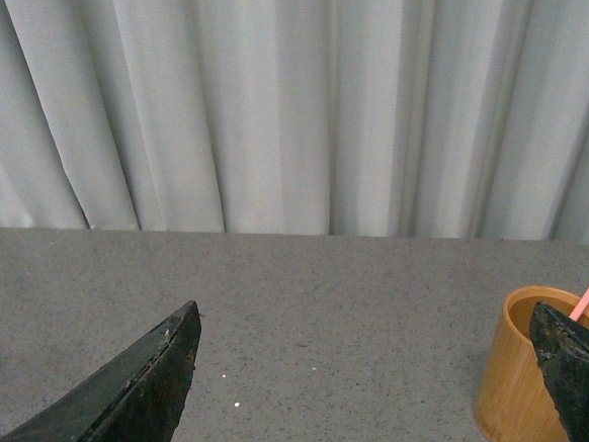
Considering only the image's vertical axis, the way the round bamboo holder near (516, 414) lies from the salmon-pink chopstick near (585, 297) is down.
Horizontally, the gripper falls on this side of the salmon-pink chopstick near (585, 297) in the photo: left
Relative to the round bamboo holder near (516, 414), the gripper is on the left.
